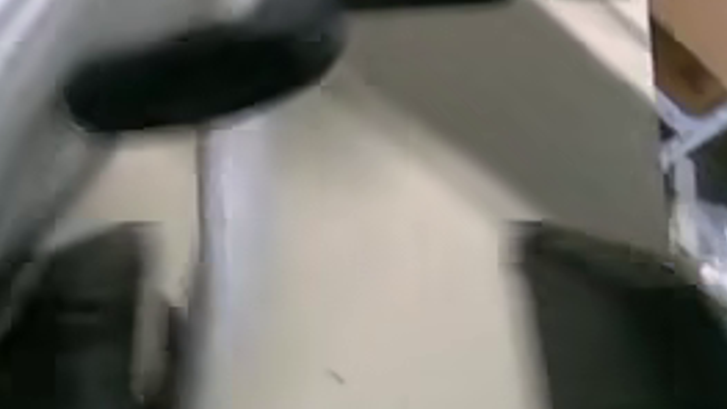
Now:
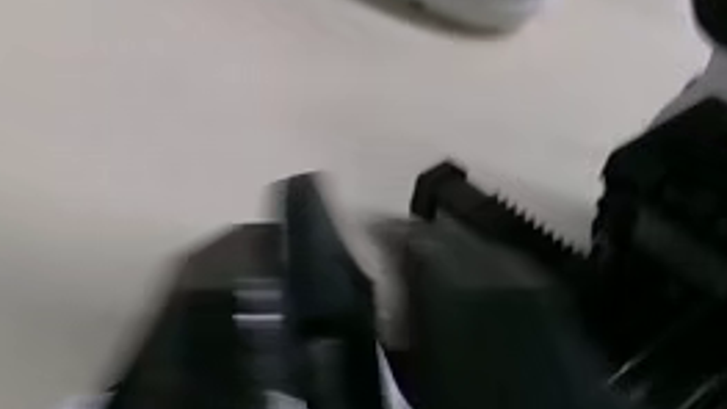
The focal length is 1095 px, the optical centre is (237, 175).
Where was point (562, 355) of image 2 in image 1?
on the gripper
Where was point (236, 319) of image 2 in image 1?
on the gripper
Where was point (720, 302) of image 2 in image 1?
out of view
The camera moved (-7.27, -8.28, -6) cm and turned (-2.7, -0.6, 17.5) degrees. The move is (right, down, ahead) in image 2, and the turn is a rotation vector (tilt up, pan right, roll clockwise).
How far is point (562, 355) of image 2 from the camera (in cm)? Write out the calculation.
Match in image 1: it moves with the camera, so can't triangulate
Estimated depth ≈ 7.4 cm
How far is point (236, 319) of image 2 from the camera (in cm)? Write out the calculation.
Match in image 1: it moves with the camera, so can't triangulate
Estimated depth ≈ 8.1 cm
